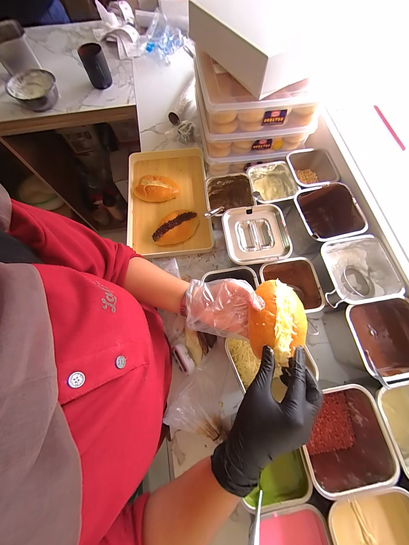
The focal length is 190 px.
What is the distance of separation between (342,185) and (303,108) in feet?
0.64

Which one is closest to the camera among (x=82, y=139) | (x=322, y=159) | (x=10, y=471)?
(x=10, y=471)

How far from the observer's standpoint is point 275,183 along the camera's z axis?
21.72 inches

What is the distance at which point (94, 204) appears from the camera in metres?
1.26

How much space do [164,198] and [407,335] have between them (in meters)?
0.64

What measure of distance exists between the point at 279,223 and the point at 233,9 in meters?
0.55

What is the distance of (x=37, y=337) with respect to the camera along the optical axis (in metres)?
0.15

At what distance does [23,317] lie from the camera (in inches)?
5.29

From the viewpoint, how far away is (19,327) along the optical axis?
0.13 meters

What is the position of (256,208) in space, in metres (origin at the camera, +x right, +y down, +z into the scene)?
(0.119, -0.148, 0.440)

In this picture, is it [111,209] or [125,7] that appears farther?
[111,209]

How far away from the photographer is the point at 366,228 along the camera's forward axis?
41.8 cm

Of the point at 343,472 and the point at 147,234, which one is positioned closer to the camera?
the point at 343,472

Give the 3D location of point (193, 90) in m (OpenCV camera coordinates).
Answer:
(-0.037, -0.632, 0.668)

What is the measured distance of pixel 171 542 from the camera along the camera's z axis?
0.20 meters

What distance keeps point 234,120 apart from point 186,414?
2.124ft

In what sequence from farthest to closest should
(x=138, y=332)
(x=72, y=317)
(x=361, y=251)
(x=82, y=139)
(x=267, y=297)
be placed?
1. (x=82, y=139)
2. (x=361, y=251)
3. (x=267, y=297)
4. (x=138, y=332)
5. (x=72, y=317)

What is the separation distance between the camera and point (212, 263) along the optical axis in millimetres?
514

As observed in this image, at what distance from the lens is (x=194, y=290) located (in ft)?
1.00

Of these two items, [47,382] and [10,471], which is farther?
[47,382]

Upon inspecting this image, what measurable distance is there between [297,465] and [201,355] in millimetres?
245

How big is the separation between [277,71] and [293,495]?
75.5cm

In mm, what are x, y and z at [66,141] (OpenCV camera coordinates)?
(-760, -725, 1063)
